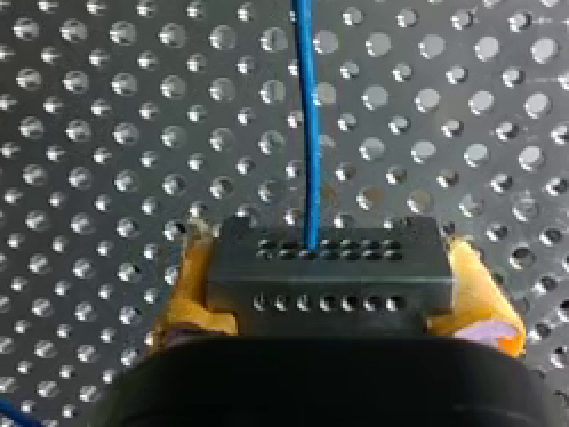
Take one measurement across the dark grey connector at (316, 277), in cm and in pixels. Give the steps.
True size: about 4.0 cm
Opposite edges: (206, 277), (451, 277)
Size in pixels = 451 - 206 = 245 px
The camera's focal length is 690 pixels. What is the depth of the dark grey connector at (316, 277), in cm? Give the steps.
Depth = focal length * true size / size in pixels = 690 * 4.0 / 245 = 11.3 cm
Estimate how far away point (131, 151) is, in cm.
28.1
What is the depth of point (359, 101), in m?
0.26
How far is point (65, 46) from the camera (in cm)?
27.4
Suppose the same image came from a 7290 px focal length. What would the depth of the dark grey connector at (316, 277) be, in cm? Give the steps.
Depth = focal length * true size / size in pixels = 7290 * 4.0 / 245 = 119.0 cm
